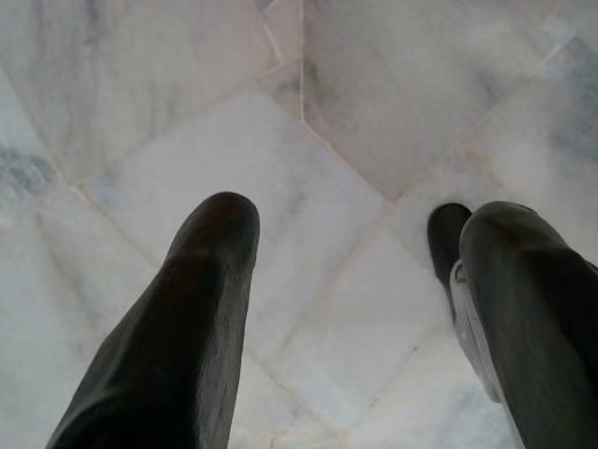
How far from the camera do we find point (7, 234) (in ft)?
2.40

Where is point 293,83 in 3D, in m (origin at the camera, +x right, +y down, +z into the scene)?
(-0.008, -0.198, 0.657)

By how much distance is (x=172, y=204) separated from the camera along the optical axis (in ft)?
2.27

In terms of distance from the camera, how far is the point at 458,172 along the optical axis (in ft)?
2.06

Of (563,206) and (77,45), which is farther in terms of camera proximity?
(77,45)

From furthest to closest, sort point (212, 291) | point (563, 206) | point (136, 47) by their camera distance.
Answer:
1. point (136, 47)
2. point (563, 206)
3. point (212, 291)

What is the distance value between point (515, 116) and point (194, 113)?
1.469 feet

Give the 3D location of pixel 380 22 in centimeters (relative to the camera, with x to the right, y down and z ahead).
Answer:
(11.2, -28.0, 63.8)

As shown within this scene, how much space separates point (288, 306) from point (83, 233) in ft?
1.06

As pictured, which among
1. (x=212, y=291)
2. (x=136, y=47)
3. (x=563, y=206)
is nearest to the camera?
(x=212, y=291)

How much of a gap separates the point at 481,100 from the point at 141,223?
0.51 metres

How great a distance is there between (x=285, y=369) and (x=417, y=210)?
0.29m

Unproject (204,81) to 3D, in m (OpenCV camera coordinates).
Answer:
(-0.135, -0.205, 0.676)

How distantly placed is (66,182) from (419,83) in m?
0.53

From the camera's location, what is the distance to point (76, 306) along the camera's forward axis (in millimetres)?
721

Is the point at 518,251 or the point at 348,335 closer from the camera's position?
the point at 518,251

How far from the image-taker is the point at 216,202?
10.1 centimetres

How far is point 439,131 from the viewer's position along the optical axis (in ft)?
2.07

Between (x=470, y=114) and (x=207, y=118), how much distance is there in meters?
0.37

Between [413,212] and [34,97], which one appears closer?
[413,212]

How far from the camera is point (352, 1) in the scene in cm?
64.2

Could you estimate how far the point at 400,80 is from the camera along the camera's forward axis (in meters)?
0.64

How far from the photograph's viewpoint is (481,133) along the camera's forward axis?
624 mm
